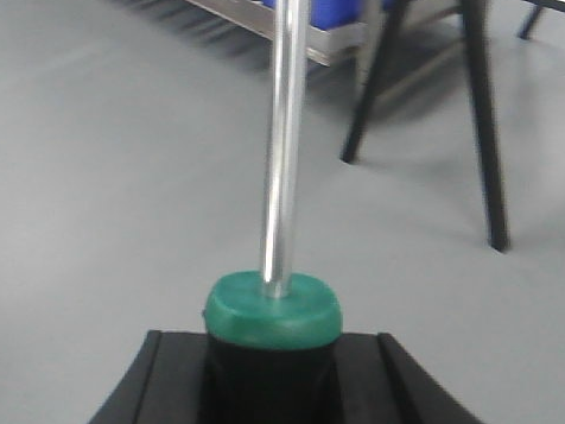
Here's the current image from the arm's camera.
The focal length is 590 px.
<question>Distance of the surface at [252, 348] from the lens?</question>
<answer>0.1 metres</answer>
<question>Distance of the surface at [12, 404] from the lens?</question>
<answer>1.3 metres</answer>
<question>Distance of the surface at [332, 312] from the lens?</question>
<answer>0.1 metres</answer>
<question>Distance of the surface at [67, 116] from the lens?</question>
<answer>2.1 metres</answer>
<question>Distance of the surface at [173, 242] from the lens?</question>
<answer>1.6 metres</answer>
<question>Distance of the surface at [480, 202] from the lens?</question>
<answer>1.7 metres</answer>
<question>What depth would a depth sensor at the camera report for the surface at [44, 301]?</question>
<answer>1.5 metres</answer>
